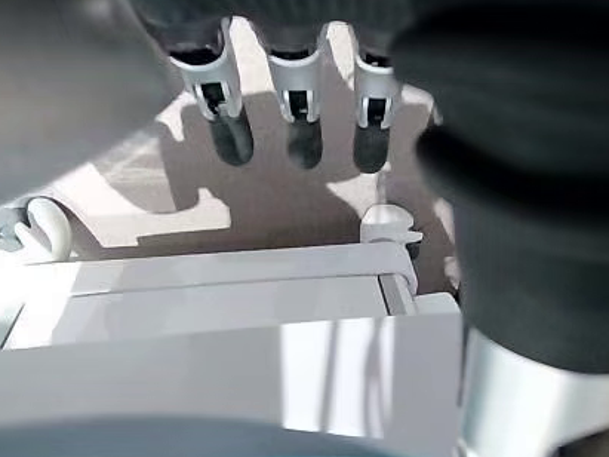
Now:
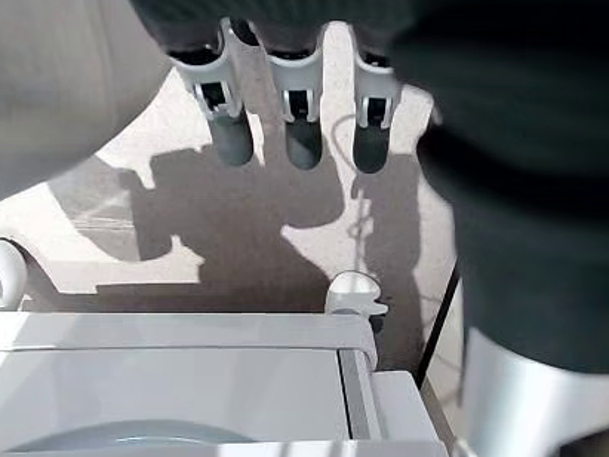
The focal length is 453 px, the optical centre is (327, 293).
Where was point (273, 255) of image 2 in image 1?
[303, 196]
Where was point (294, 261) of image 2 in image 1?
[324, 199]
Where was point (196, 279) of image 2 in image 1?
[230, 225]
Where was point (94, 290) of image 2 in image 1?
[134, 241]
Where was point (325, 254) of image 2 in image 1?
[355, 186]
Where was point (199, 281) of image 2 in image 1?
[233, 226]
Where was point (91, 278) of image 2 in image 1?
[130, 230]
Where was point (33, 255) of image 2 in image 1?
[73, 212]
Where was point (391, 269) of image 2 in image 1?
[423, 199]
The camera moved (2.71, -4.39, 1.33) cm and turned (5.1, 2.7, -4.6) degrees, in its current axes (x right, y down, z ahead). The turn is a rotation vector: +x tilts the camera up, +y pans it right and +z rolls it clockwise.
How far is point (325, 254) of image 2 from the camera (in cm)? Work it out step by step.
In image 1: (355, 186)
Lens distortion: small
With the camera's turn undone = (355, 186) rotated by (-5.1, -2.7, 4.6) degrees = (340, 230)
Disparity in y = 230 − 254 = -24 px
Pixels from centre = 230 − 293 = -63 px
Depth = (focal length × move down − pixels from centre × move ahead) ÷ disparity = (453 × (-4.39) − (-63) × 1.33) ÷ (-24) = (-1988.67 − (-83.79)) ÷ (-24) = -1904.88 ÷ (-24) = 79.4 cm
